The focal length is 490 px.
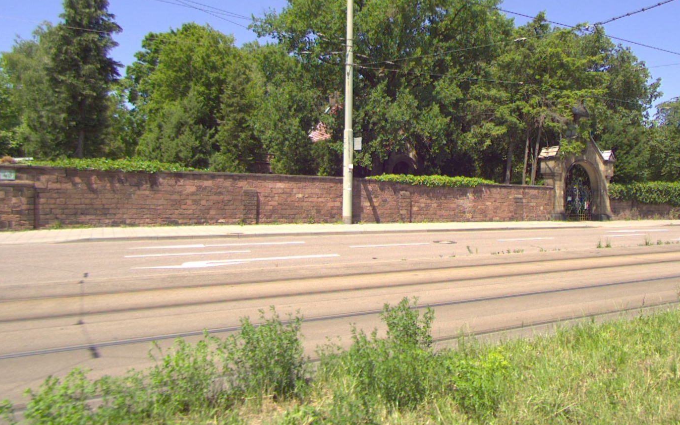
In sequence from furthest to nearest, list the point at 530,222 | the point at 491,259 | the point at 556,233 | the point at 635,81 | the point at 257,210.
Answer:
1. the point at 635,81
2. the point at 530,222
3. the point at 257,210
4. the point at 556,233
5. the point at 491,259

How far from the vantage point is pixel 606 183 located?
29096 millimetres

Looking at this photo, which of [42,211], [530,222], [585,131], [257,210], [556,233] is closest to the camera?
[42,211]

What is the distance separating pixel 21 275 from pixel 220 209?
10.1 meters

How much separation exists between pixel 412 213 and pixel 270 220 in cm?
711

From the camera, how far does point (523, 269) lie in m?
9.98

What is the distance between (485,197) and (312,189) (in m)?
9.72

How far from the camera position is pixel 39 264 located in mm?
10763

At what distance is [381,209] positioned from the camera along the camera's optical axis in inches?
888

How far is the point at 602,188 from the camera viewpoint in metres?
29.0

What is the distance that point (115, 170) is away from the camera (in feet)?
59.0

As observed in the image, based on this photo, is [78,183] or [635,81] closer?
[78,183]

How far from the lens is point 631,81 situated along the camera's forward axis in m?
31.1

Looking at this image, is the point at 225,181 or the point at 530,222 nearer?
the point at 225,181

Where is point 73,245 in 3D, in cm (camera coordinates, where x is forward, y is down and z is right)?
(1311, 79, -674)

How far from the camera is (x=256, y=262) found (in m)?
11.2

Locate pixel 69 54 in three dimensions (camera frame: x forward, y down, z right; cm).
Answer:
(2194, -658, -1166)

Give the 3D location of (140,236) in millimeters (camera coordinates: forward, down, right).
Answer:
(15069, 661, -5865)

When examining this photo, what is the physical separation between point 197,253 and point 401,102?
18060mm

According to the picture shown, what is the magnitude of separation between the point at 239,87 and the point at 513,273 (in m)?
38.3

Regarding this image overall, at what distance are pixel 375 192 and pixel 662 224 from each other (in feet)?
49.8

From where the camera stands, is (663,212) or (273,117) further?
(663,212)

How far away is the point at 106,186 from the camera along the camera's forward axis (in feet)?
58.8
